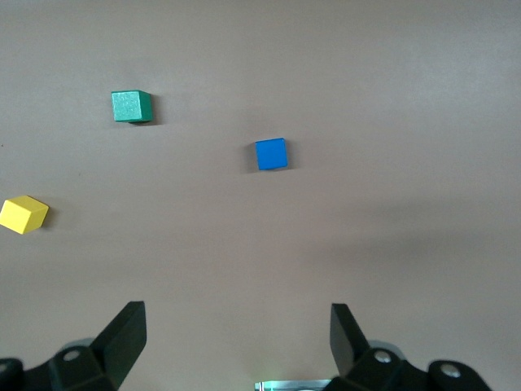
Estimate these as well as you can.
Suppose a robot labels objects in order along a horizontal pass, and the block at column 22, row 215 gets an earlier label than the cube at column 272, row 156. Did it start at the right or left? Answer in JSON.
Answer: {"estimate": "left"}
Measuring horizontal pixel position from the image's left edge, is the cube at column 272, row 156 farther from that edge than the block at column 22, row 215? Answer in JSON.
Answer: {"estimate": "yes"}
